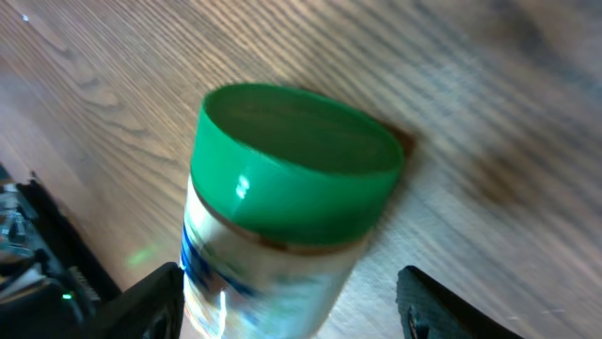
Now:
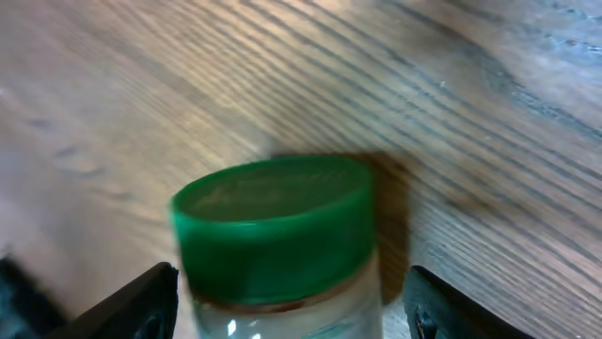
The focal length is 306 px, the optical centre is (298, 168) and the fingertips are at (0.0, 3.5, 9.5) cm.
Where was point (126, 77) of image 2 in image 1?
[150, 10]
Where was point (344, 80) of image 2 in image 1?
[364, 28]
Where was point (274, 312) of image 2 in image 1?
[259, 243]
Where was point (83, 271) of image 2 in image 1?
[99, 201]
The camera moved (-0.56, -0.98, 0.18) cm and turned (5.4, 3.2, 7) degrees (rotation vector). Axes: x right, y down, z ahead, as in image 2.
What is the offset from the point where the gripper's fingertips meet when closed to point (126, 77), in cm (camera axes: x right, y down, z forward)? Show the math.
Match in image 1: (150, 10)
Lens distortion: small
With the camera's turn undone = (150, 10) rotated by (-5.4, -3.2, -7) degrees = (118, 60)
Parallax in y = 60 - 77 = -17 px
Pixels from centre = 60 - 168 = -108 px
Depth = (focal length × move down - pixels from centre × move ahead) / parallax = (306 × (-0.98) - (-108) × 0.18) / (-17) = (-299.88 - (-19.44)) / (-17) = -280.44 / (-17) = 16.5 cm
Right of the camera = (x - centre x) × depth / focal length = (126 - 298) × 16.5 / 306 = -9.3 cm
Down from the camera = (y - centre y) × depth / focal length = (77 - 168) × 16.5 / 306 = -4.9 cm
Offset = (right, down, depth) - fingertips = (-9.3, -4.9, 16.5) - (0.0, 3.5, 9.5) = (-9.3, -8.4, 7.0) cm
Between the fingers? no
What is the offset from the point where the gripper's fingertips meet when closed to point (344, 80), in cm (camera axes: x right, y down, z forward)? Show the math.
Match in image 1: (364, 28)
Lens distortion: small
With the camera's turn undone = (364, 28) rotated by (-5.4, -3.2, -7) degrees = (329, 57)
Parallax in y = 57 - 80 = -23 px
Pixels from centre = 57 - 168 = -111 px
Depth = (focal length × move down - pixels from centre × move ahead) / parallax = (306 × (-0.98) - (-111) × 0.18) / (-23) = (-299.88 - (-19.98)) / (-23) = -279.9 / (-23) = 12.2 cm
Right of the camera = (x - centre x) × depth / focal length = (344 - 298) × 12.2 / 306 = 1.8 cm
Down from the camera = (y - centre y) × depth / focal length = (80 - 168) × 12.2 / 306 = -3.5 cm
Offset = (right, down, depth) - fingertips = (1.8, -3.5, 12.2) - (0.0, 3.5, 9.5) = (1.8, -7.0, 2.7) cm
Between the fingers? no
